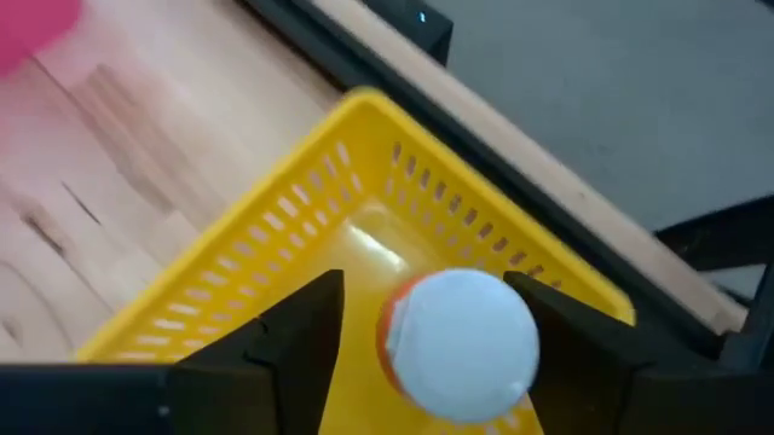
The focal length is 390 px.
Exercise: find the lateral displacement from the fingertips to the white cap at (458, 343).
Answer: Estimate: 0.2 centimetres right.
